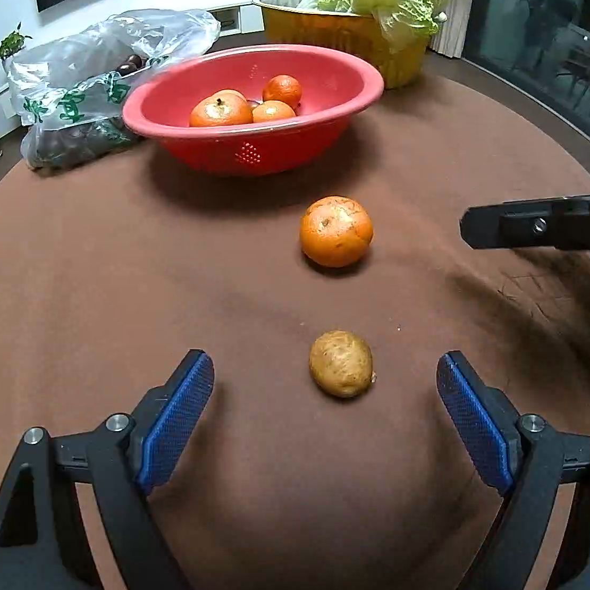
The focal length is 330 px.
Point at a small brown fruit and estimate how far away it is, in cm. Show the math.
Pixel: (341, 357)
Endpoints: (310, 368), (372, 360)
Span in the image = √((372 - 310)² + (368 - 360)²) = 63 px
Actual span ≈ 2.4 cm
Depth = focal length · actual span / span in the image = 330 · 2.4 / 63 = 12.6 cm
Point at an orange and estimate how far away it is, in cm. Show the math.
Pixel: (335, 230)
Endpoints: (300, 232), (372, 232)
Span in the image = 372 - 300 = 72 px
Actual span ≈ 3.6 cm
Depth = focal length · actual span / span in the image = 330 · 3.6 / 72 = 16.5 cm
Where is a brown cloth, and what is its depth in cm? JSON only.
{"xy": [300, 501], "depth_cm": 10.3}
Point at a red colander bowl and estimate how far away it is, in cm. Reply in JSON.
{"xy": [338, 83], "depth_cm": 25.3}
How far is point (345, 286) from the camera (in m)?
0.166
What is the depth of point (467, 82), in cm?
171.2
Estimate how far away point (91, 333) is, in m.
0.141
